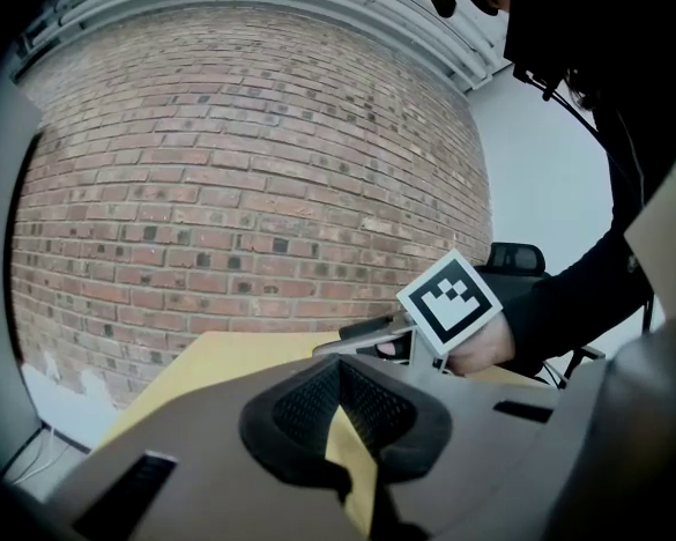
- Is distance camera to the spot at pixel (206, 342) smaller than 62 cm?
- Yes
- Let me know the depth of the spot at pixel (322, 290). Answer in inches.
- About 20.8 in
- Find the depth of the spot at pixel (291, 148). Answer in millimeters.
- About 474 mm
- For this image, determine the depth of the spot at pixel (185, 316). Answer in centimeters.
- About 37.9 cm
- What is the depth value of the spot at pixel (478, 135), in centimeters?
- About 99.1 cm
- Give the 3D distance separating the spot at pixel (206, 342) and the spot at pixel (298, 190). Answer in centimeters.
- About 47.7 cm
